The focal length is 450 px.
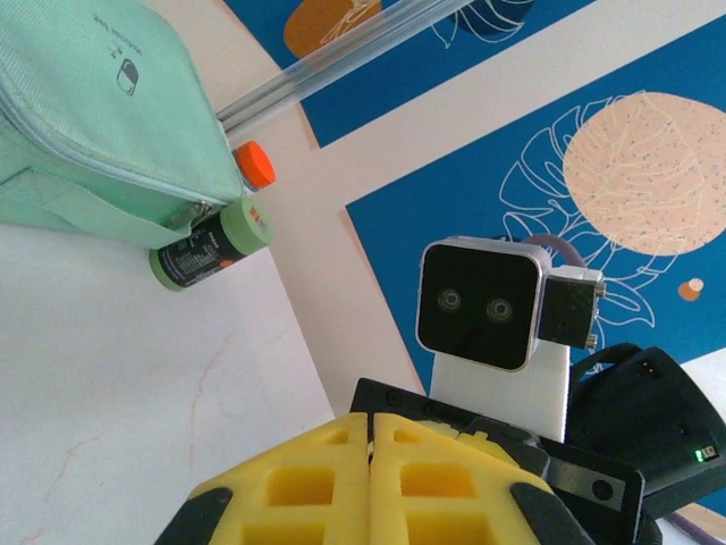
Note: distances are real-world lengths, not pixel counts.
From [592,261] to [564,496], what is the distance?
1.873 feet

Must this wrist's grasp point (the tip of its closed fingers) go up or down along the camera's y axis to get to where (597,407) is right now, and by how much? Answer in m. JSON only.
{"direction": "down", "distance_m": 0.029}

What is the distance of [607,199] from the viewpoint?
64.8cm

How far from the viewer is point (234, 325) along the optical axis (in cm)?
50.6

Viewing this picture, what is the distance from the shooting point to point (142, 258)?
0.408 m

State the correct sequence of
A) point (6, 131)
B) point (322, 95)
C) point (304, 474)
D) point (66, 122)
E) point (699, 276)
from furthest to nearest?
point (322, 95) > point (699, 276) > point (66, 122) > point (6, 131) > point (304, 474)

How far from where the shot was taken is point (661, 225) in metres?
0.628

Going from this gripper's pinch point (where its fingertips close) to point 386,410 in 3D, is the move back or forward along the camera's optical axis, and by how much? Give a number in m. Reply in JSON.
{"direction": "forward", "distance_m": 0.076}

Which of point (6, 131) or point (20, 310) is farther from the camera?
point (20, 310)

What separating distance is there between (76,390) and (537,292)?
0.963ft

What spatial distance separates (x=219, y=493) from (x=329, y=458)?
0.70 inches

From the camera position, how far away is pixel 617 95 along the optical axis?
65.5cm

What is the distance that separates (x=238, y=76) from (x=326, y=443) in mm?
749

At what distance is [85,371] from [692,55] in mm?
833

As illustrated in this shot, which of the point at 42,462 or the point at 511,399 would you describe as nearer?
the point at 511,399

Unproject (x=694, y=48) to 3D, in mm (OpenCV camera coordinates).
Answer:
(475, -318, 636)

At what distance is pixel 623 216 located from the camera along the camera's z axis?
0.641m

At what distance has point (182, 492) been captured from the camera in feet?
1.094

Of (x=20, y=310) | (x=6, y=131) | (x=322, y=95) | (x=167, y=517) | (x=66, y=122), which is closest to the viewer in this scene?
(x=6, y=131)

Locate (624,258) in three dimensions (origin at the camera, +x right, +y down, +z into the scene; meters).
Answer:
(0.374, -0.017, 0.635)

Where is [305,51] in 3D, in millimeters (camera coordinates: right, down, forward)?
(-96, -358, 727)

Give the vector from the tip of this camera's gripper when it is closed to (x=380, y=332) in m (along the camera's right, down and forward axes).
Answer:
(0.024, 0.063, 0.612)

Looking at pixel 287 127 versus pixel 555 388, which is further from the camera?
pixel 287 127

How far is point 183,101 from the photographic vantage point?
42.4cm

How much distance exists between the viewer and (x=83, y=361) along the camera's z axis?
30.4 cm

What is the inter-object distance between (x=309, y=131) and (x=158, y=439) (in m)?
0.571

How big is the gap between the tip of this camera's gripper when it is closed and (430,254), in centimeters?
8.2
